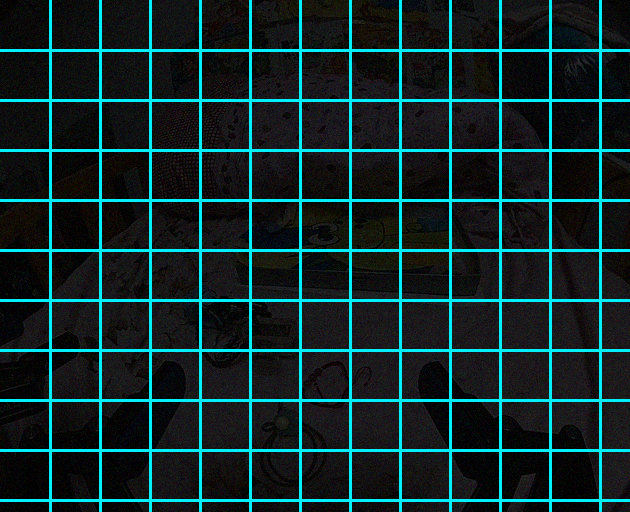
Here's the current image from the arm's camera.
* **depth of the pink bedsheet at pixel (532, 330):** 24.7 cm
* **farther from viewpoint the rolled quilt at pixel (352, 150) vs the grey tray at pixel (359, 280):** the rolled quilt
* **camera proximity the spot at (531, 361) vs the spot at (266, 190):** the spot at (531, 361)
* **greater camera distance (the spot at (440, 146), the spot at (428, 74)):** the spot at (428, 74)
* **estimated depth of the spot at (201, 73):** 102.7 cm
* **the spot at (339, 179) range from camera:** 49.2 cm
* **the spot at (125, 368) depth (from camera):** 26.1 cm
